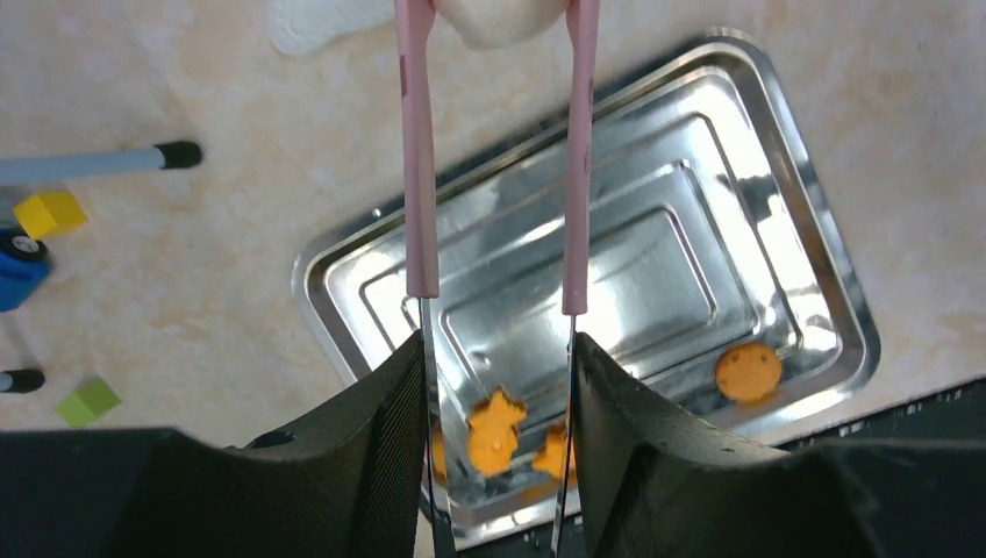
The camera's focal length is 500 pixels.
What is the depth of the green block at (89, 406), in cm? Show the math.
Physical size ≈ 3.0 cm
Edges: (76, 388), (98, 418)
Apparent size = √((98 − 76)² + (418 − 388)²) = 37 px
Depth = focal length × physical size ÷ apparent size = 500 × 3.0 ÷ 37 = 40.5 cm
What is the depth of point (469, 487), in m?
0.395
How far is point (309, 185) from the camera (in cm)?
35.4
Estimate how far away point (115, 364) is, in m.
0.402
